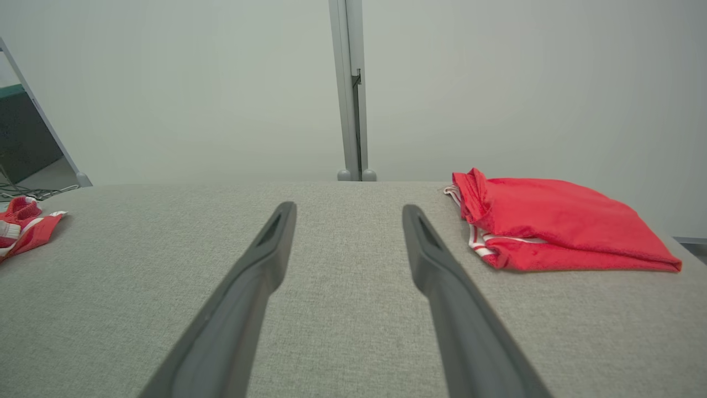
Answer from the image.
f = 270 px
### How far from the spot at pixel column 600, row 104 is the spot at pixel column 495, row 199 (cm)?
50.1 cm.

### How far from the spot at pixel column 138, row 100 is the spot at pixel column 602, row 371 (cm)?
104.7 cm.

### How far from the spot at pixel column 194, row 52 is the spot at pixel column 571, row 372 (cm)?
86.6 cm.

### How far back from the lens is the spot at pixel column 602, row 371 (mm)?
183 mm.

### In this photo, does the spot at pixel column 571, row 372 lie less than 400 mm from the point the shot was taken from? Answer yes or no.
Yes.

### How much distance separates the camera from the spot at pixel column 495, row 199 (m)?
0.312 m.

